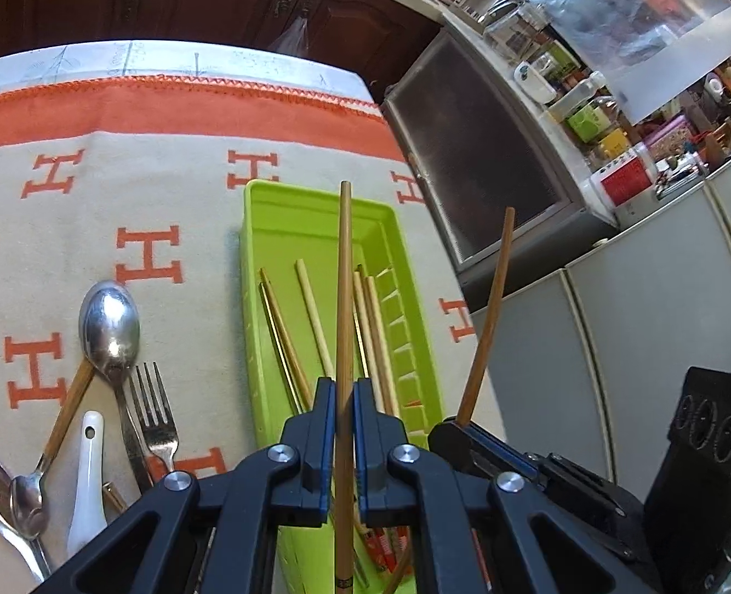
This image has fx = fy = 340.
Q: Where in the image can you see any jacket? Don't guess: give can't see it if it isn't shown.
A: can't see it
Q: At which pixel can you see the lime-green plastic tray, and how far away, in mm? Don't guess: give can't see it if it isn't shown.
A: 266,215, 227 millimeters
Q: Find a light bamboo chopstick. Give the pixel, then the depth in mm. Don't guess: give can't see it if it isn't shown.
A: 343,304, 138 millimeters
